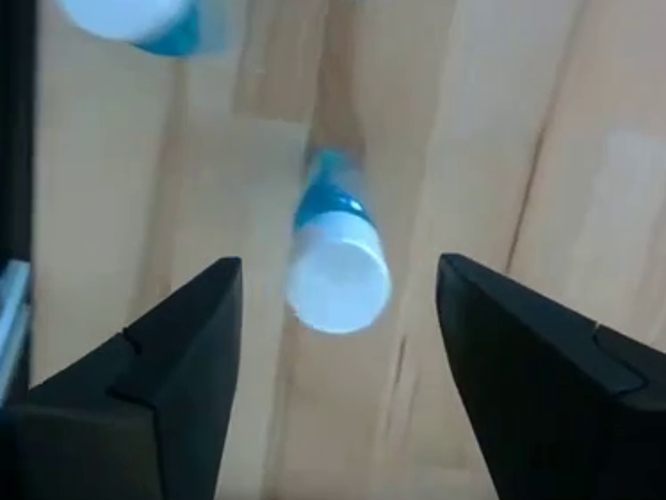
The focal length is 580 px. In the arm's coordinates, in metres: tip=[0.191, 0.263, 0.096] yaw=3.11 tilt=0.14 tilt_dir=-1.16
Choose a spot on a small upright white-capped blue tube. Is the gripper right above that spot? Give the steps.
Small upright white-capped blue tube: at (337, 267)
Going straight down, the gripper lands at: (348, 259)
Gap right in the image ~ -0.002 m
Gap up in the image ~ -0.001 m
Image right, in the arm's axes = (cos(yaw), sin(yaw)) = (cos(3.11), sin(3.11)) = (-1.000, 0.032)
Image up, in the arm's axes = (-sin(yaw), cos(yaw)) = (-0.032, -1.000)
Move = gap right * image right + gap up * image up = -0.002 * (-1.000, 0.032) + (-0.001) * (-0.032, -1.000) = (0.002, 0.001) m
Target = tip + move = (0.191, 0.263) + (0.002, 0.001) = (0.193, 0.264) m
Length of the move = sqrt(0.002**2 + 0.001**2) = 0.002 m
Lined up (within 0.02 m)? 0.002 < 0.02, so yes
